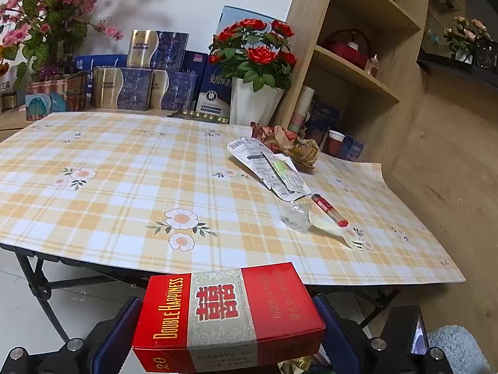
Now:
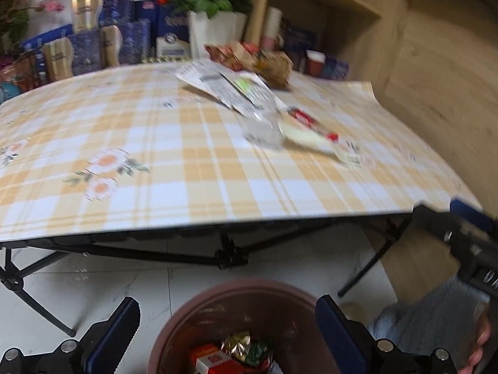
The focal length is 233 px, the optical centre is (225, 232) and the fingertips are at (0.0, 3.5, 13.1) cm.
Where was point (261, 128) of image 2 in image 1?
[295, 214]
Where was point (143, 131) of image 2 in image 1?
[206, 199]
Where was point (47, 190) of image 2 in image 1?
[130, 229]
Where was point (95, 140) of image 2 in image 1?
[167, 196]
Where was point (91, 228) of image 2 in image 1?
[179, 271]
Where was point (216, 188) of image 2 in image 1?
[265, 258]
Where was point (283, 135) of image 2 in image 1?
[310, 222]
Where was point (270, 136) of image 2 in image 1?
[300, 221]
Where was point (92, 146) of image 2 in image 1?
[165, 201]
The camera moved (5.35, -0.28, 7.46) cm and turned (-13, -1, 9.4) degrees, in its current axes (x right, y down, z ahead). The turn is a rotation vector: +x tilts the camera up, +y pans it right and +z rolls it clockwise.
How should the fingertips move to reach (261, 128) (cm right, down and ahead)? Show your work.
Same point in image 1: (295, 214)
Lens distortion: small
With the camera's turn undone = (295, 214) rotated by (13, 1, -9.4) degrees = (295, 146)
Parallax in x = 295 − 261 = 34 px
Pixels from centre = 295 − 225 = 70 px
Depth = (focal length × move right − pixels from centre × move ahead) / parallax = (233 × 5.35 − 70 × 7.46) / 34 = (1246.55 − 522.2) / 34 = 724.35 / 34 = 21.3 cm
Right of the camera ≈ 3.6 cm
Down from the camera ≈ -10.4 cm
From the fingertips = (right, down, depth) − fingertips = (3.6, -10.4, 21.3) − (0.0, 3.5, 13.1) = (3.6, -13.9, 8.2) cm
Between the fingers? no
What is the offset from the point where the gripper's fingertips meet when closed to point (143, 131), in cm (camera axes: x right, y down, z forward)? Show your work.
Same point in image 1: (206, 199)
Lens distortion: too large to triangulate
Depth ≈ 21.8 cm
Right of the camera ≈ -8.6 cm
Down from the camera ≈ -10.6 cm
From the fingertips = (right, down, depth) − fingertips = (-8.6, -10.6, 21.8) − (0.0, 3.5, 13.1) = (-8.6, -14.1, 8.7) cm
Between the fingers? no
